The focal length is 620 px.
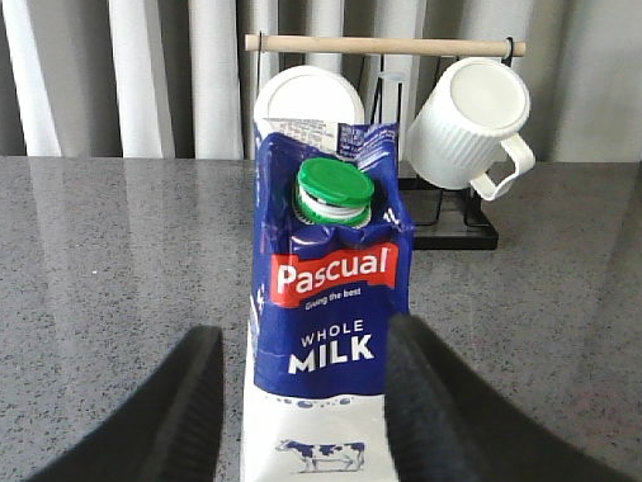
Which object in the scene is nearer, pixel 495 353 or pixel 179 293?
pixel 495 353

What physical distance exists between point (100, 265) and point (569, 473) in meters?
0.496

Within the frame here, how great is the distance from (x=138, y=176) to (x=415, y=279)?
1.079ft

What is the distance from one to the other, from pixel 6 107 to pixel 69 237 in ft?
0.830

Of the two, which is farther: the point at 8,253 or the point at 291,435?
the point at 8,253

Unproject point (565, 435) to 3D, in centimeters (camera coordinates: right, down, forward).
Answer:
(14.8, 11.8, 38.8)

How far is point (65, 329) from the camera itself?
1.469ft

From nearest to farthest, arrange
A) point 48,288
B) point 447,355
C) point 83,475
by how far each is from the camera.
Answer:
1. point 83,475
2. point 447,355
3. point 48,288

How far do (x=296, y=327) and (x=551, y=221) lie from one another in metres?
0.470

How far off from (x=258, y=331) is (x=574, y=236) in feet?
1.490

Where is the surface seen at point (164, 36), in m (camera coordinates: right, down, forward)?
(-0.169, -0.221, 0.661)

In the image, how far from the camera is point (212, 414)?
106mm

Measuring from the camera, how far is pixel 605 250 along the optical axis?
0.589m

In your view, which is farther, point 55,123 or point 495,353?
point 55,123

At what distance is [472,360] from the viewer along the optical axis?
0.443m

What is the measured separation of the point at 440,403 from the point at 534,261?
50.8 centimetres

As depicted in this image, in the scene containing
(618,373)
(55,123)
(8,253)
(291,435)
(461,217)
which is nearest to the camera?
(291,435)

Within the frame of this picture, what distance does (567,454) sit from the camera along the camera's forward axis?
7.4cm

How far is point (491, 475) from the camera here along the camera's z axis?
71 mm

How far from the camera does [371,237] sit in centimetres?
23.2

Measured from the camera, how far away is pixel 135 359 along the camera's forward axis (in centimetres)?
42.5

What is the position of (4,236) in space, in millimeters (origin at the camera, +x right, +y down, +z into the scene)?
(-278, -4, 551)

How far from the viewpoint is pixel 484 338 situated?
1.526ft
